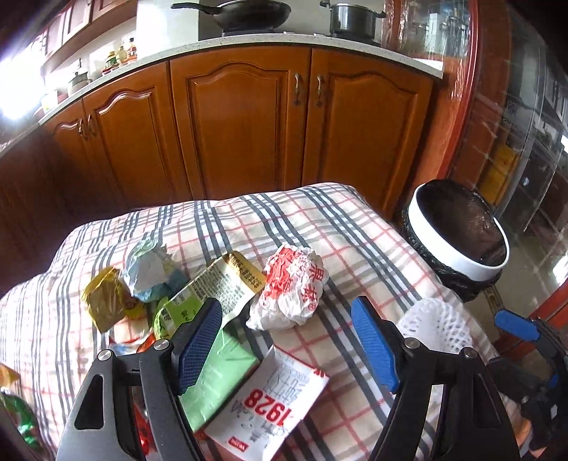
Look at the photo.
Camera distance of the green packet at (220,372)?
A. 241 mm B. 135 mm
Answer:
B. 135 mm
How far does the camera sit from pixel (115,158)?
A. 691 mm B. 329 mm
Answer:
A. 691 mm
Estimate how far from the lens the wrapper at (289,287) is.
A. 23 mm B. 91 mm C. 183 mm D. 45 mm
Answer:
C. 183 mm
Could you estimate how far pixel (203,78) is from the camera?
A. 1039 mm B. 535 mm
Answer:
B. 535 mm
